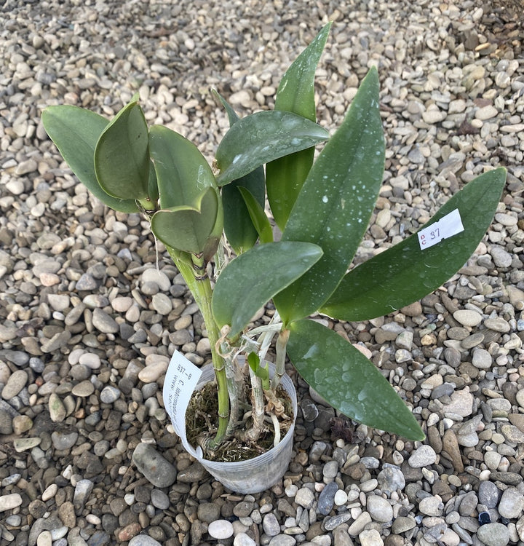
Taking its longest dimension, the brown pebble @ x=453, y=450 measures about 4.1 cm.
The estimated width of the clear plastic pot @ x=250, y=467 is 9.0 cm.
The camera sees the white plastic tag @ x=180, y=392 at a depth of 63.5 cm.
